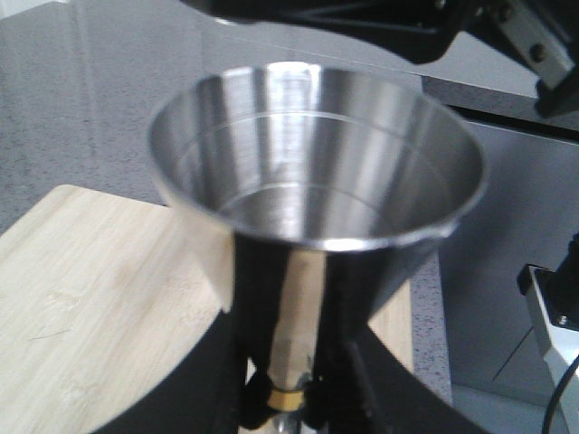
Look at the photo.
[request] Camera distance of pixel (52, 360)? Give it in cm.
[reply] Its depth is about 24 cm.
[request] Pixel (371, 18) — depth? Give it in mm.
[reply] That's 123 mm.
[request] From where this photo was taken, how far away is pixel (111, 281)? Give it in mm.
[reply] Estimated at 285 mm.
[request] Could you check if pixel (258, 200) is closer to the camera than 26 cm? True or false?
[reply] true
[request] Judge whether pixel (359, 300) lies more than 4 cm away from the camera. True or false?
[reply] true
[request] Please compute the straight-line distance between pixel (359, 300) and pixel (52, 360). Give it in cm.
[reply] ~23 cm
